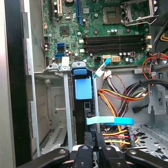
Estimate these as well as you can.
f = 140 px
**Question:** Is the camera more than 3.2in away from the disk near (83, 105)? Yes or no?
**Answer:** Yes.

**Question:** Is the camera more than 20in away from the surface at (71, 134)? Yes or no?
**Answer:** No.

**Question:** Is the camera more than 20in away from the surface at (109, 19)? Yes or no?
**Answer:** No.

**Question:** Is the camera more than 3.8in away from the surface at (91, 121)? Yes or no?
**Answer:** Yes.

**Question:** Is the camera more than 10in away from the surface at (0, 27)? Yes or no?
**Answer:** Yes.

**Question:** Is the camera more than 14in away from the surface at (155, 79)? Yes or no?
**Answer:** No.

